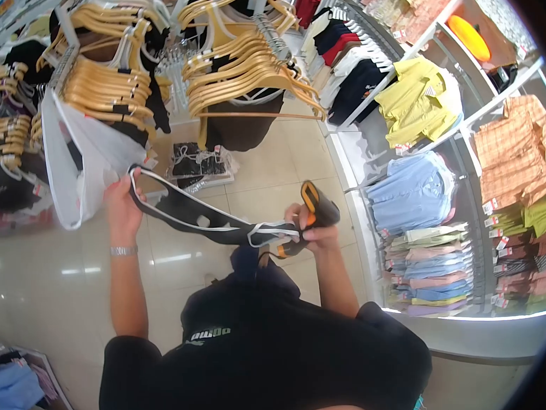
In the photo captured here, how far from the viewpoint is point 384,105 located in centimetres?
115.9

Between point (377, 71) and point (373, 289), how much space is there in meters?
1.56

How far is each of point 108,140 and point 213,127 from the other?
0.41m

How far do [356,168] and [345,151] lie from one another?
0.17m

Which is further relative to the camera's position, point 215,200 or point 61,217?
point 215,200

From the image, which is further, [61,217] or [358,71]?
[358,71]

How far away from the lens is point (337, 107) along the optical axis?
152.5 centimetres

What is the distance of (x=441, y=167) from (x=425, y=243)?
1.397 ft

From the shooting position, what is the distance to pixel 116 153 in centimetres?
46.7

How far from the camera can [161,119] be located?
0.73 metres

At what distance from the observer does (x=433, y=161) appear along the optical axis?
0.95 metres

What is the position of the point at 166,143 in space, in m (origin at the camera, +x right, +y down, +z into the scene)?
(-0.655, -0.387, 1.191)

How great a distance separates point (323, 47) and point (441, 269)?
1670mm

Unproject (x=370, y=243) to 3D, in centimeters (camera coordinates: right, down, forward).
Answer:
(75.4, 28.9, 152.9)

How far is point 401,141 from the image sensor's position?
1095 millimetres

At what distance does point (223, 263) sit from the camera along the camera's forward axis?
1322 mm

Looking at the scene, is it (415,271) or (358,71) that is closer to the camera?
(415,271)

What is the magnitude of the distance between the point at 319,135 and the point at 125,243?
5.453 ft

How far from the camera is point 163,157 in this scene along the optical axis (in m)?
1.24

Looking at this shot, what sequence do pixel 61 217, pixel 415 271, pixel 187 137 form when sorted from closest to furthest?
pixel 61 217
pixel 415 271
pixel 187 137

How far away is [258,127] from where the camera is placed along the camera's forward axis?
808 millimetres

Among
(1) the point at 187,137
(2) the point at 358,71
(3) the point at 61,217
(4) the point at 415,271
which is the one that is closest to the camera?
(3) the point at 61,217

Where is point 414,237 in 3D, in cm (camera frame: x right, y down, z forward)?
(82.1, 18.1, 103.8)
